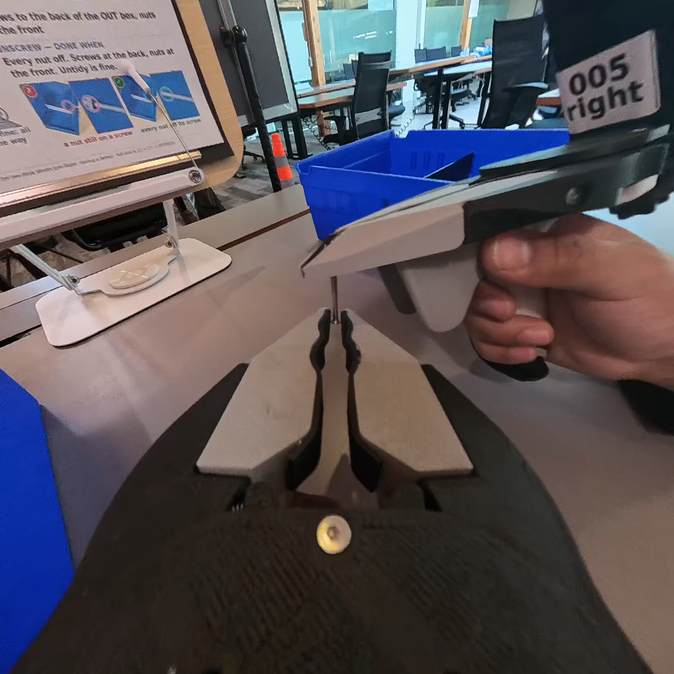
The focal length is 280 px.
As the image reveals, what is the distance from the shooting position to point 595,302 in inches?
5.21

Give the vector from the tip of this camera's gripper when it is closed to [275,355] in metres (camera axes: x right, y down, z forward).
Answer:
(-0.021, 0.021, -0.053)

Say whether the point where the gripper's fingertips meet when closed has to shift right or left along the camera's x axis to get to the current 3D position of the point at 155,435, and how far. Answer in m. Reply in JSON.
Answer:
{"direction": "left", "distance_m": 0.135}

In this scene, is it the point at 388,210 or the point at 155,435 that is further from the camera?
the point at 155,435

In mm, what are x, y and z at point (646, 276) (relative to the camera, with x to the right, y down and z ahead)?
(131, -25, 119)

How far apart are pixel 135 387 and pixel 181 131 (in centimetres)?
25.2

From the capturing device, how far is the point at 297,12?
190.36 inches

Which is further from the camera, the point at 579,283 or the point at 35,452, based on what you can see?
the point at 35,452

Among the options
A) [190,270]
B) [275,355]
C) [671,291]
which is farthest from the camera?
[190,270]

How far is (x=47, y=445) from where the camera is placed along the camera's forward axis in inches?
8.46

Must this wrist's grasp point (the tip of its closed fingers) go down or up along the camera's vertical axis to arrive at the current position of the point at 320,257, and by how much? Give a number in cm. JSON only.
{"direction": "up", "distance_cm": 1.9}

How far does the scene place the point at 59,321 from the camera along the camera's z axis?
33.5 cm

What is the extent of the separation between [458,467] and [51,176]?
1.182 ft

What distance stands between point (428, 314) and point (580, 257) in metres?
0.064

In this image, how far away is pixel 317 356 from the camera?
10.3cm

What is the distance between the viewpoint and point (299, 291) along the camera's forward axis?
33.1cm

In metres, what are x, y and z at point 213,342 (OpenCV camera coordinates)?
(-0.123, 0.006, 0.282)

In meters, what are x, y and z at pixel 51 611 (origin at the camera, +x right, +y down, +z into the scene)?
(-0.123, 0.118, 0.122)

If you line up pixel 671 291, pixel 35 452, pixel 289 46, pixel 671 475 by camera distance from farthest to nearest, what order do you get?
pixel 289 46, pixel 35 452, pixel 671 475, pixel 671 291

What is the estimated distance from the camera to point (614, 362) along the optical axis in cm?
15.1

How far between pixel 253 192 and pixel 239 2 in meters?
3.022

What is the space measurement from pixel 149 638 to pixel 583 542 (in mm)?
186

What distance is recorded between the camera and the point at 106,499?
0.181 m

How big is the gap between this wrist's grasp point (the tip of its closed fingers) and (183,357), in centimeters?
19.2

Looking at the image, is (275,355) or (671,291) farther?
(671,291)

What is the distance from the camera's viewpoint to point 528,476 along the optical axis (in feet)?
0.206

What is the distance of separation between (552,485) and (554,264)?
12.3 centimetres
